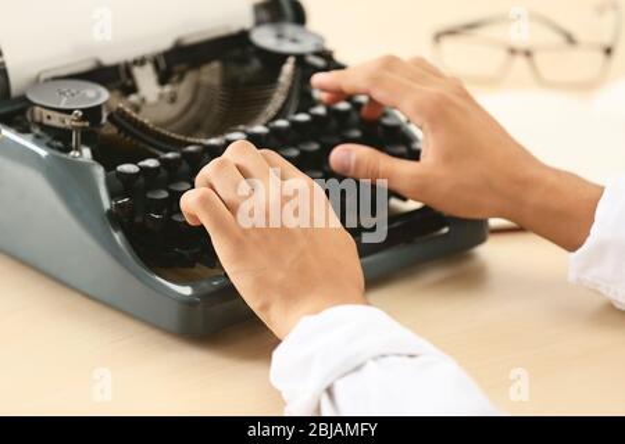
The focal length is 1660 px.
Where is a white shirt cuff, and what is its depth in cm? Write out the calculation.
Location: (338, 351)
Opposite edges: (270, 376), (404, 328)
Apparent size = sqrt((404 - 270)**2 + (376 - 328)**2) = 142 px
True size ~ 8.4 cm
Depth = focal length * true size / apparent size = 1660 * 8.4 / 142 = 98.2 cm
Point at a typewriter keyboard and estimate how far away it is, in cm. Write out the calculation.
Location: (179, 169)
Opposite edges: (118, 222), (396, 114)
Apparent size = sqrt((396 - 118)**2 + (222 - 114)**2) = 298 px
True size ~ 20.3 cm
Depth = focal length * true size / apparent size = 1660 * 20.3 / 298 = 113.1 cm
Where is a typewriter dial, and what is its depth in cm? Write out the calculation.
Location: (70, 99)
Opposite edges: (27, 92), (106, 101)
Apparent size = sqrt((106 - 27)**2 + (101 - 92)**2) = 80 px
True size ~ 5.5 cm
Depth = focal length * true size / apparent size = 1660 * 5.5 / 80 = 114.1 cm
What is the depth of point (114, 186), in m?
1.107
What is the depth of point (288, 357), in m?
0.980
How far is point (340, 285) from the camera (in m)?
1.037
